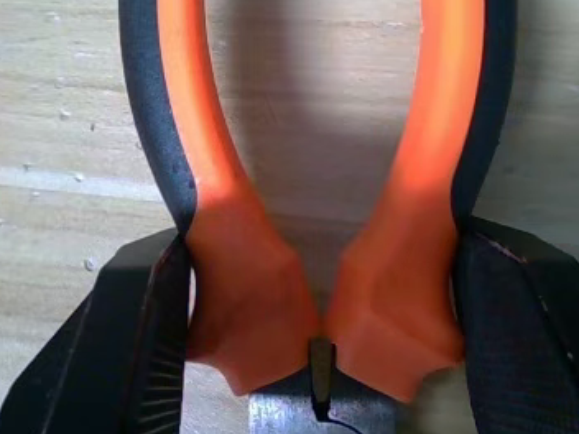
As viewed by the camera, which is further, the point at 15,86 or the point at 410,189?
the point at 15,86

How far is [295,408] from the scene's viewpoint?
0.10m

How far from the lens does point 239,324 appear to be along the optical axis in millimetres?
93

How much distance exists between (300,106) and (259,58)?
1.2 cm

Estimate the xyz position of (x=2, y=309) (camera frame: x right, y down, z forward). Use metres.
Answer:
(-0.052, 0.017, 0.115)

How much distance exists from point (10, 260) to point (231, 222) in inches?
1.96

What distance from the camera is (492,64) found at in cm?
9.2

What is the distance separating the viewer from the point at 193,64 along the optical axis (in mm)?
91

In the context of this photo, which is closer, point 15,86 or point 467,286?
point 467,286

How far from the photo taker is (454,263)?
3.82 inches

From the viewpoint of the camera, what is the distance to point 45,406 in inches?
2.50

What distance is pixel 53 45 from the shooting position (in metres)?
0.12

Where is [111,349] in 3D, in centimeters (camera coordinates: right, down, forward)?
(-1.9, 1.4, 6.7)

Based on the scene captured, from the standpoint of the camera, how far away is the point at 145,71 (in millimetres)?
92

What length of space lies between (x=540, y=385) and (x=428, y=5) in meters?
0.06

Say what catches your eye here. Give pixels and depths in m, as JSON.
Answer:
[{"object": "pliers", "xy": [249, 286], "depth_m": 0.092}]
